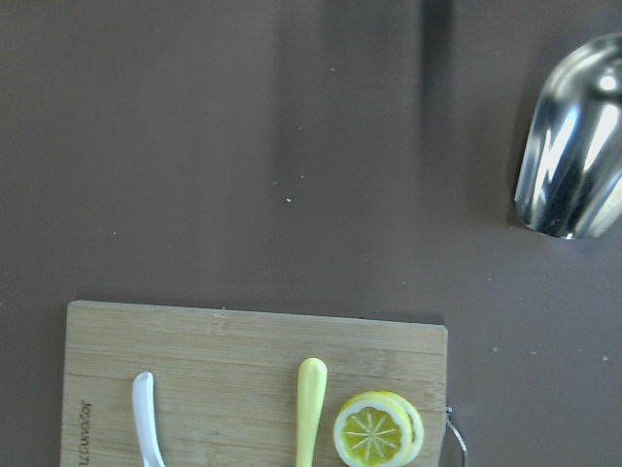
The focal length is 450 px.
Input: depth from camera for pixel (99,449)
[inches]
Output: approx. 15 in
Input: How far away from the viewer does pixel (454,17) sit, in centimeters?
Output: approx. 38 cm
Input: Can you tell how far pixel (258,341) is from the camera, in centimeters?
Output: approx. 37 cm
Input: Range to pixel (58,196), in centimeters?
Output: approx. 43 cm
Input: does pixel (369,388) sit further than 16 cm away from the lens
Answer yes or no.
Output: yes
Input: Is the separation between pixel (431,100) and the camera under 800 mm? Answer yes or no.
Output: yes
